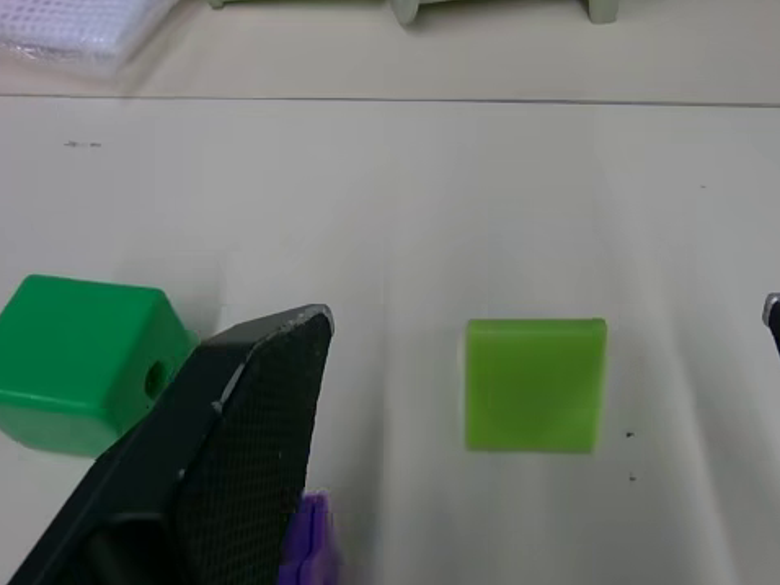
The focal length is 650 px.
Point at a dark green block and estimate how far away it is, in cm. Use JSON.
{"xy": [72, 363], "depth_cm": 12.4}
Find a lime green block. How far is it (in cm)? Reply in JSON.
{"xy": [534, 384], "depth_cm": 13.8}
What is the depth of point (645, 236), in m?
0.192
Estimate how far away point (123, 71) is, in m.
0.239
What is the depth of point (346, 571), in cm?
13.2
